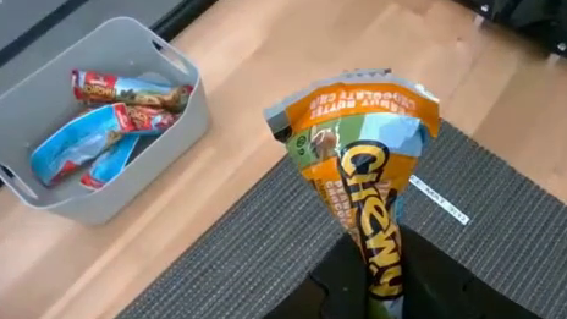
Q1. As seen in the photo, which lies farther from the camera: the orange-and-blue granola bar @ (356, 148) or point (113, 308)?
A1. point (113, 308)

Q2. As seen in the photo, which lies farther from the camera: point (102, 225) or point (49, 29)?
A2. point (49, 29)

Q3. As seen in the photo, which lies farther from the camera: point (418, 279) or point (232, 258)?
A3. point (232, 258)

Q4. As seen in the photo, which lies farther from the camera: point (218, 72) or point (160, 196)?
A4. point (218, 72)

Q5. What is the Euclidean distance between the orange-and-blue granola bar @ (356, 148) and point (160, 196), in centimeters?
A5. 38.4 cm

